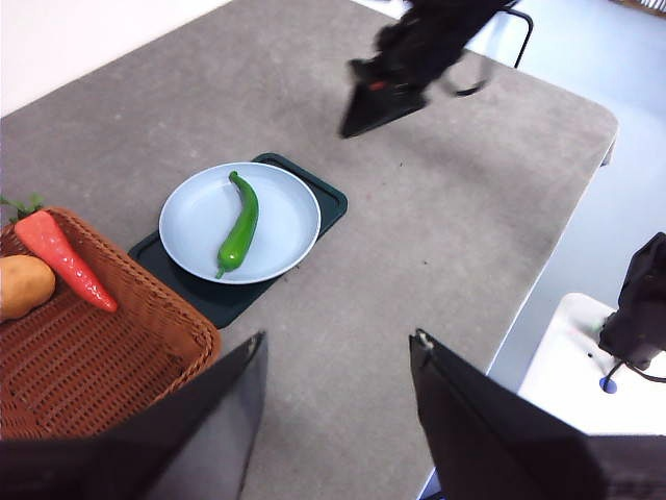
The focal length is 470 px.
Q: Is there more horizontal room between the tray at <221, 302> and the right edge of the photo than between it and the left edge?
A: Yes
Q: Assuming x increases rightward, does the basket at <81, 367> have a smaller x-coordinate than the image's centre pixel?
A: Yes
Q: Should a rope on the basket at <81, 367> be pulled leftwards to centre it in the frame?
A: No
